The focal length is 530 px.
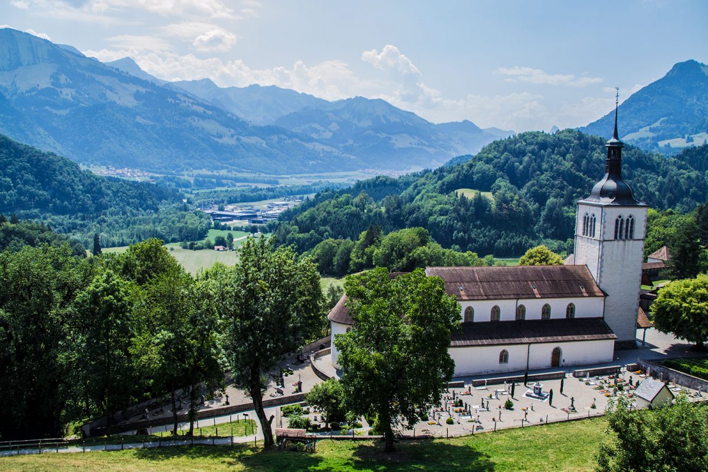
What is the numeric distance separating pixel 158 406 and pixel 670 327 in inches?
1859

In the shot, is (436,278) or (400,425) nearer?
(436,278)

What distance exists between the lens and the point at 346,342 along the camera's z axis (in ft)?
96.3

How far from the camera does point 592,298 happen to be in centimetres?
5122

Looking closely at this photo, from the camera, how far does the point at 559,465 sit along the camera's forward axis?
28.5 metres

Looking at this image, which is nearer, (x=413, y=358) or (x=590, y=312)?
(x=413, y=358)

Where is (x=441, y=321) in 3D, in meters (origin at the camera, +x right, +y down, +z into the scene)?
(4.74, 4.67, 28.92)

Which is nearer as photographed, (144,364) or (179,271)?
(144,364)

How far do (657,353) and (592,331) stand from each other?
24.7 ft

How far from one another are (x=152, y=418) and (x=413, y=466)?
21618 millimetres

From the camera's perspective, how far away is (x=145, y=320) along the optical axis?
39.2 m

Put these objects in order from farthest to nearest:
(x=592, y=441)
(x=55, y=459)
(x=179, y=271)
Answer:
(x=179, y=271) → (x=592, y=441) → (x=55, y=459)

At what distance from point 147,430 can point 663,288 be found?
4917 cm

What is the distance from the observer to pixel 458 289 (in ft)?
160

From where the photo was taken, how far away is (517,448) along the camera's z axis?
31438 mm

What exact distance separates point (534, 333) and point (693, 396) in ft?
49.1

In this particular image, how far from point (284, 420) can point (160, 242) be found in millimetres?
30298

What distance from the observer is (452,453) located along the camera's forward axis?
30.5 meters

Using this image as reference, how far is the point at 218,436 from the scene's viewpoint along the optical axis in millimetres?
34625

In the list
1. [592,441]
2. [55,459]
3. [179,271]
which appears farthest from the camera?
[179,271]

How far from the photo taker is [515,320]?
163 ft

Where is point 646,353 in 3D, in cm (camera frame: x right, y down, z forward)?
(2858, 1151, 5194)

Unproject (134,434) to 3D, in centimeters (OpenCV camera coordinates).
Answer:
(-1503, 1362, 3644)
